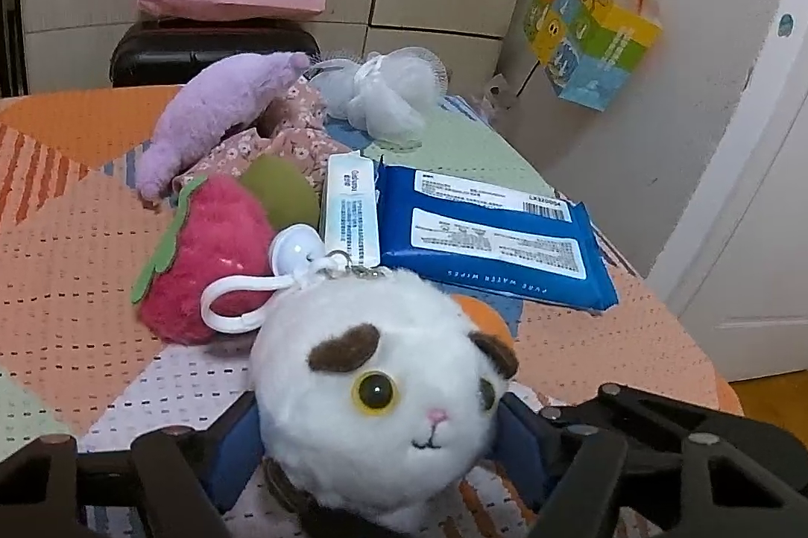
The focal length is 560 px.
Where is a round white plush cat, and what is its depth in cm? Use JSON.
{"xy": [378, 384], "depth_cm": 12.8}
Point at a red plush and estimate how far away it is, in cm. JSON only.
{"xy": [225, 236], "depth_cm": 19.0}
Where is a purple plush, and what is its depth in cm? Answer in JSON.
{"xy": [233, 92], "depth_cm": 26.1}
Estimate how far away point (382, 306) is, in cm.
14.1
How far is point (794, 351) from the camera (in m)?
1.168
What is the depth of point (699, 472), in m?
0.076
